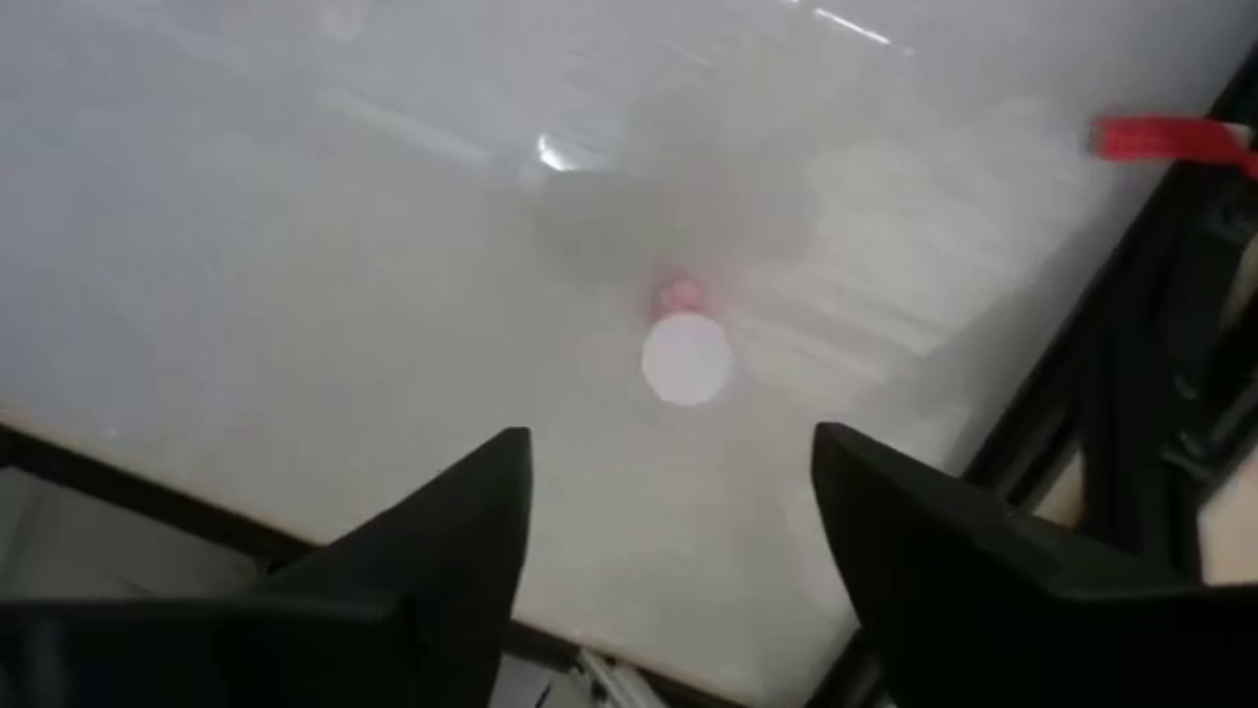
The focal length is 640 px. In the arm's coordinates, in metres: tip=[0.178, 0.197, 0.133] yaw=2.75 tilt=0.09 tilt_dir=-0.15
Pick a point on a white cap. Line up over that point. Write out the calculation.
White cap: at (686, 354)
Going straight down, the gripper lands at: (690, 313)
Offset right in the picture ≈ 0.000 m
Offset up in the picture ≈ -0.012 m
Picture right, in the arm's axes = (cos(yaw), sin(yaw)) = (cos(2.75), sin(2.75)) = (-0.924, 0.382)
Picture up, in the arm's axes = (-sin(yaw), cos(yaw)) = (-0.382, -0.924)
Move = offset right · picture right + offset up · picture up = 0.000 · (-0.924, 0.382) + (-0.012) · (-0.382, -0.924) = (0.005, 0.011) m
New position = tip + move = (0.178, 0.197) + (0.005, 0.011) = (0.183, 0.208) m
Length of the move = √(0.005² + 0.011²) = 0.012 m
Lined up already (within 0.02 m)? 0.012 < 0.02, so yes
